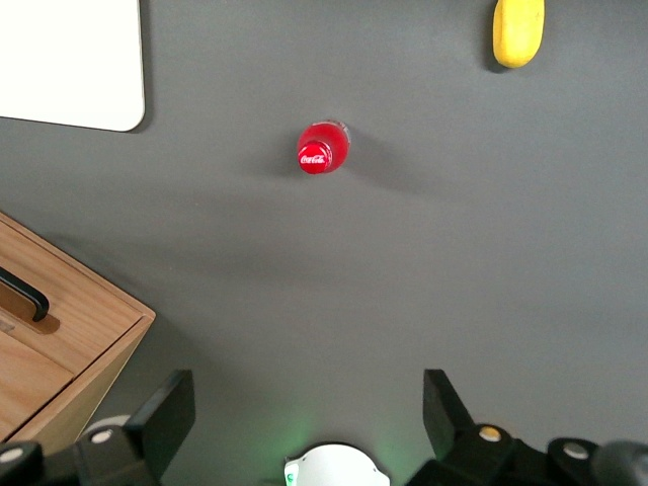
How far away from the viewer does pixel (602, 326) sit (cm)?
56.8cm
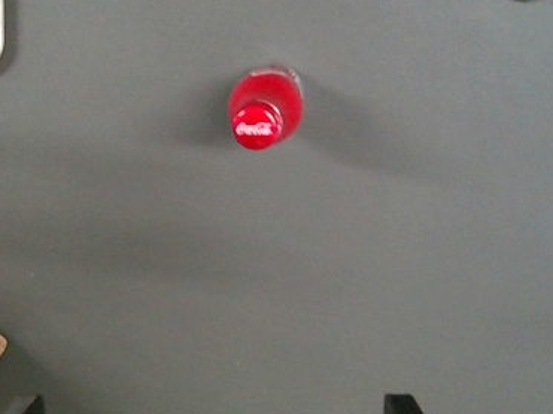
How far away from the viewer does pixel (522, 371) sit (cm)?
57.9cm
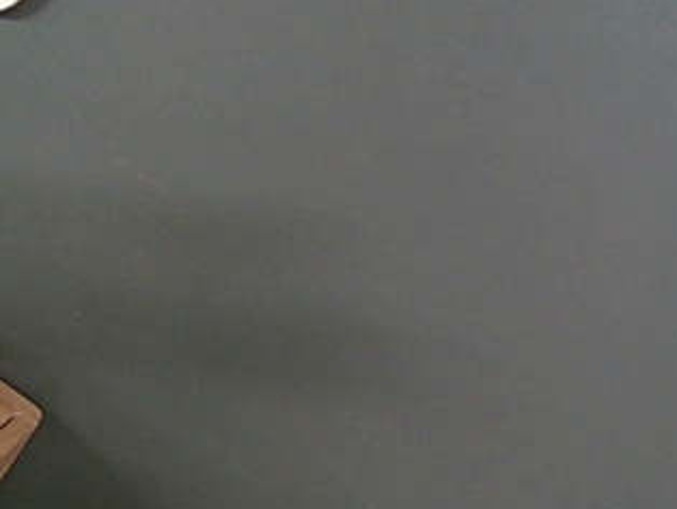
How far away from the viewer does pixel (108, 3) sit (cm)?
52.5cm
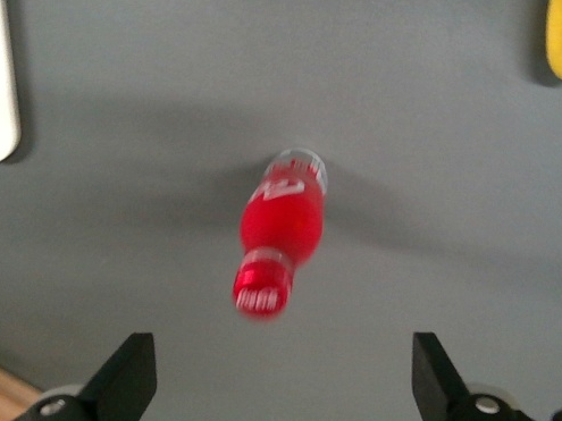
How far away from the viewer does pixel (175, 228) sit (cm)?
40.4cm
